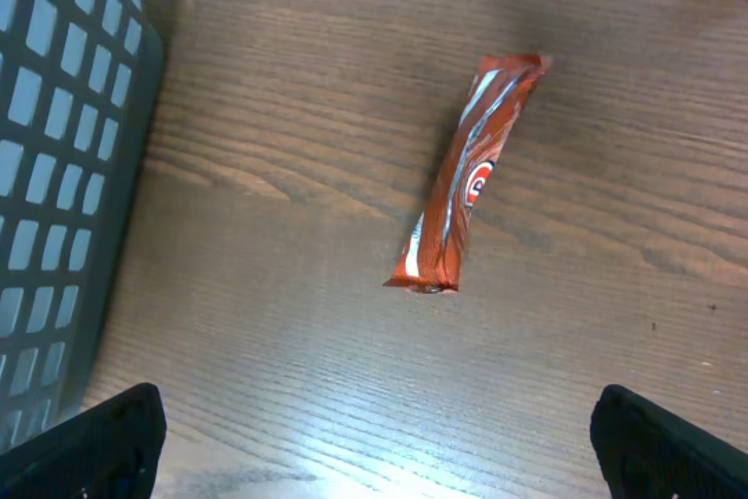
- I'd like the distance from the camera to the orange-red snack bar. Answer in cm.
- 29.0 centimetres
- Does the orange-red snack bar lie on the left-hand or right-hand side of the gripper?
- right
- my fingertips and the basket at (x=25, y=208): how far apart, in cm?
- 23.7 centimetres
